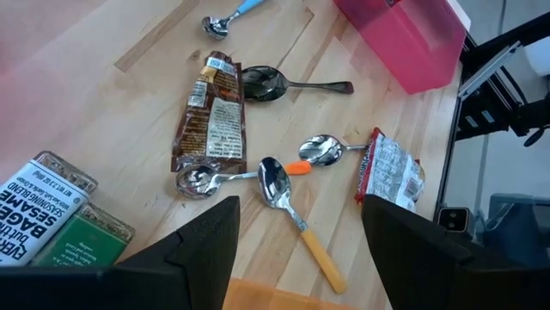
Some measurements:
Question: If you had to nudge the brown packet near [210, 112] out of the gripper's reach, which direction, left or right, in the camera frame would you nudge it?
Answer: Left.

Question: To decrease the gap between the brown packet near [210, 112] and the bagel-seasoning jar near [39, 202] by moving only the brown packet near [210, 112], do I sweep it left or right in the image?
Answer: Left.

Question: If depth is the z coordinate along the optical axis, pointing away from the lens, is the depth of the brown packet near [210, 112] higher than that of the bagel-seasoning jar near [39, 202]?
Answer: Yes.

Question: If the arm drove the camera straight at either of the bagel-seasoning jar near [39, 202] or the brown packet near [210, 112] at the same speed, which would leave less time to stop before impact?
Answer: The bagel-seasoning jar.

